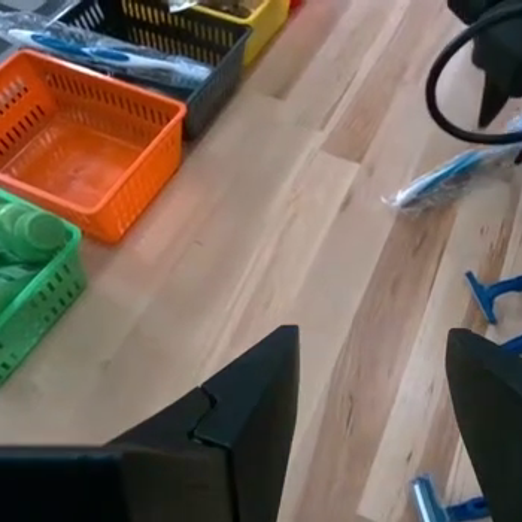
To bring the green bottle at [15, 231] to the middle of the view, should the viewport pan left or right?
Left
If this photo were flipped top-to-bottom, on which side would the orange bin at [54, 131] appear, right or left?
Left
